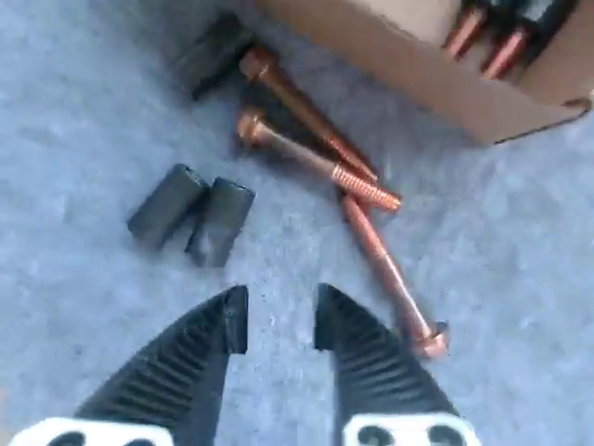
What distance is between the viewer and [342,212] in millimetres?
182

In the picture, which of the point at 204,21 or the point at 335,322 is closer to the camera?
the point at 335,322

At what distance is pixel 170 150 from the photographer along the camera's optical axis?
0.186m

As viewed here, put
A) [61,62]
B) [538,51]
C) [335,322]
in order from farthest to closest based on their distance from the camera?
[61,62] > [538,51] > [335,322]

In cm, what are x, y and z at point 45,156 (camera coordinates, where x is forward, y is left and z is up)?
(18.9, 11.0, 2.6)

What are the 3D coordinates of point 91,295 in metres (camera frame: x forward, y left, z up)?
(0.186, 0.088, -0.035)

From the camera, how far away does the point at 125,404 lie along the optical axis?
0.267ft

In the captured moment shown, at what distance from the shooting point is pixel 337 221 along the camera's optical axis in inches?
7.18

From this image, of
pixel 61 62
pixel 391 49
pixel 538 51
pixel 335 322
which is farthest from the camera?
pixel 61 62

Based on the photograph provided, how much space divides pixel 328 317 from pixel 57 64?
0.169 metres

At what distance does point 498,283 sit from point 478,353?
31 mm

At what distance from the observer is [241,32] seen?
7.00 inches

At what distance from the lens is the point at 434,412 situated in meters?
0.081

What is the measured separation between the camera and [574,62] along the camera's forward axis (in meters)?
0.135

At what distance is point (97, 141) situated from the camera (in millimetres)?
188

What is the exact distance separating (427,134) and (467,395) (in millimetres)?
112

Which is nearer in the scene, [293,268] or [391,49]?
[391,49]

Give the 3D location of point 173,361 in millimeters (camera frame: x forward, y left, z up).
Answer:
(93, 26, -32)

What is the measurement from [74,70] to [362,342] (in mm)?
174

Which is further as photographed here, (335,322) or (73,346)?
(73,346)

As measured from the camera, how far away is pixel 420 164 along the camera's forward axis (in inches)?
7.08

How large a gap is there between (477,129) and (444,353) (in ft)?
0.309

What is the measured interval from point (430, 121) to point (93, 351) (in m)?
0.177
